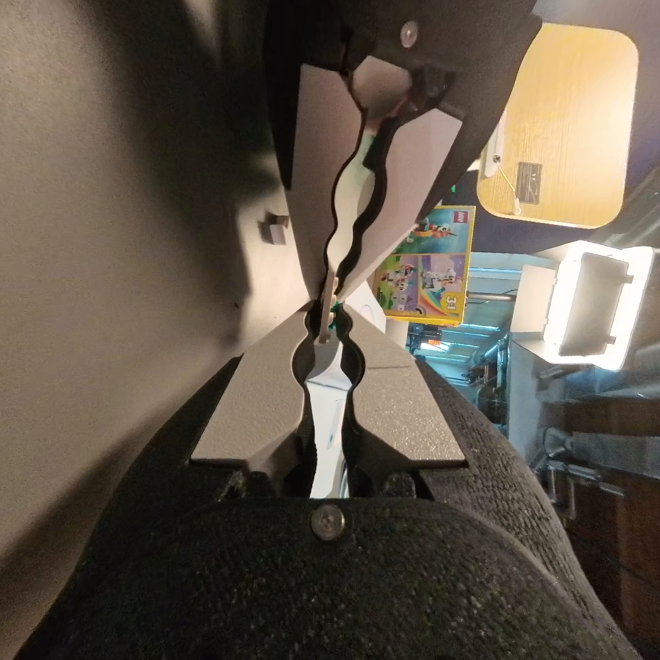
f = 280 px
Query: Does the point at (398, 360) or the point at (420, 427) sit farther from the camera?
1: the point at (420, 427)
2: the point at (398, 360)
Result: 2
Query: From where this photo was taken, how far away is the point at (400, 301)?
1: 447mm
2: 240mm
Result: 1
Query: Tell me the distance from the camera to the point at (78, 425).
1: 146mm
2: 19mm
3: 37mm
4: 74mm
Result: 4
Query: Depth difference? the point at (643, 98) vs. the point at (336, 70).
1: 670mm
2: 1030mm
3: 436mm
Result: 2
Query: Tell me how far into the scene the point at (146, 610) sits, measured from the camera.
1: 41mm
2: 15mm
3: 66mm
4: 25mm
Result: 1
